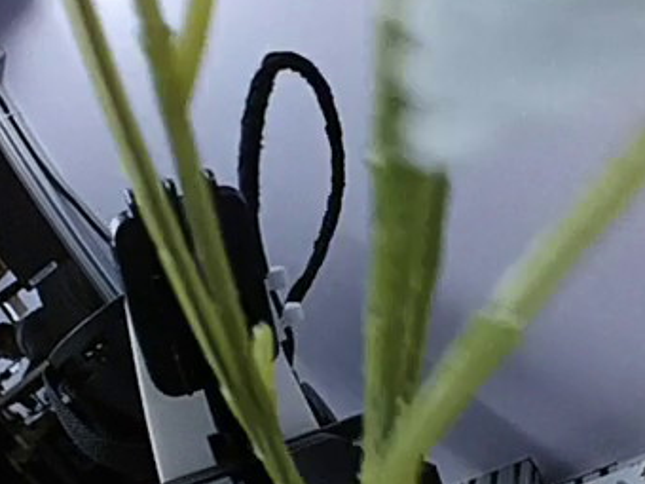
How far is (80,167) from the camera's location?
2.263 ft

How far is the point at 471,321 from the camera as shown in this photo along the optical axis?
25.11 inches

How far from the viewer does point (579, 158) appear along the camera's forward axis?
0.536 meters

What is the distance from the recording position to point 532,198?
566 millimetres

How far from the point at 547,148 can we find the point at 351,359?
31.1 cm

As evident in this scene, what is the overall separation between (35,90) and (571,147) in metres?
0.570

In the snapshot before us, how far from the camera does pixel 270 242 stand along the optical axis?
0.683 m

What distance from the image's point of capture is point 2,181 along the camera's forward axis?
74.7 centimetres

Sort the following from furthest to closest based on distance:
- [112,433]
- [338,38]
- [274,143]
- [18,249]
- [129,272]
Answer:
1. [18,249]
2. [274,143]
3. [338,38]
4. [112,433]
5. [129,272]

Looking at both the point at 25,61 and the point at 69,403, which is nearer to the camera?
the point at 69,403

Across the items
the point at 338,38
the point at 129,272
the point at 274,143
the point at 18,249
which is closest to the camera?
the point at 129,272

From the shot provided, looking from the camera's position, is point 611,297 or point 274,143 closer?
point 611,297

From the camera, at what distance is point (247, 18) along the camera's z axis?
597 mm

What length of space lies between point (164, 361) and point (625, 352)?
550mm

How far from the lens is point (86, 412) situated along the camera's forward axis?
23.8cm

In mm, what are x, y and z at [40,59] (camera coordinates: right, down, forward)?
(-316, -198, 656)

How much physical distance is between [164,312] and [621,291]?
0.520 metres

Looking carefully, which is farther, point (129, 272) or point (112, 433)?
point (112, 433)

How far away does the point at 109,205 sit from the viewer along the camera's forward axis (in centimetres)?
69.4

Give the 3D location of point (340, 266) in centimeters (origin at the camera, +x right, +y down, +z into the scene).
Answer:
(1.8, 2.5, 66.2)

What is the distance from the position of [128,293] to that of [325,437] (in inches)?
2.46

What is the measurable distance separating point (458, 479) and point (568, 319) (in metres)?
0.252

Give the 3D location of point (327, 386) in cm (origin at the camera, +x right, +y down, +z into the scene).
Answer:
(0.4, 16.4, 72.7)
